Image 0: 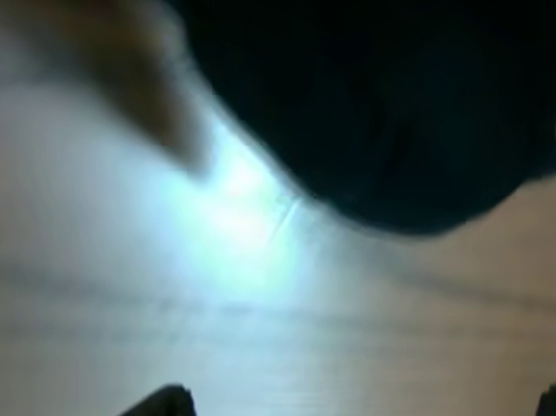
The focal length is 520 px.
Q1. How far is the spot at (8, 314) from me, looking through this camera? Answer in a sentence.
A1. Measured from the camera, the spot at (8, 314) is 144 mm away.

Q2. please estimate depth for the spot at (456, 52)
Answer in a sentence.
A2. In camera coordinates, the spot at (456, 52) has a depth of 109 mm.

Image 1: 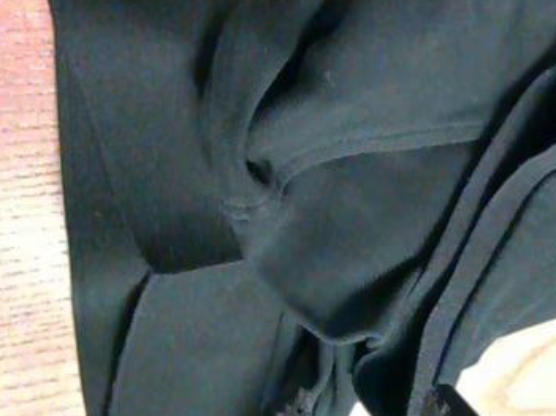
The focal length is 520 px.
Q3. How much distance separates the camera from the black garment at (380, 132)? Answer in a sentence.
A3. The depth of the black garment at (380, 132) is 186 mm.

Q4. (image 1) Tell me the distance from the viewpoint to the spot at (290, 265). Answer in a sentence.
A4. The distance between the lens and the spot at (290, 265) is 199 mm.

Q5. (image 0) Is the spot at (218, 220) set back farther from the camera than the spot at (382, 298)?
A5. No

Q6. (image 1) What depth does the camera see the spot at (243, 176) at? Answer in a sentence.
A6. Seen from the camera, the spot at (243, 176) lies at a depth of 177 mm.

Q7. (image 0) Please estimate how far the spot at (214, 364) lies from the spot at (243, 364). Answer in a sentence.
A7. The actual distance between the spot at (214, 364) and the spot at (243, 364) is close to 9 mm.

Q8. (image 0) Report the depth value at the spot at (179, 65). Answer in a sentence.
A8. In camera coordinates, the spot at (179, 65) has a depth of 110 mm.

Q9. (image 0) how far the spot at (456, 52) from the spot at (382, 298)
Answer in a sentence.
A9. The segment joining the spot at (456, 52) and the spot at (382, 298) has a length of 76 mm.

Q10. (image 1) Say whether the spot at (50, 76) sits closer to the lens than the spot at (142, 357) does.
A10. Yes

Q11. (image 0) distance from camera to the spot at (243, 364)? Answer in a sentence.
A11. From where the picture was taken, the spot at (243, 364) is about 165 mm away.

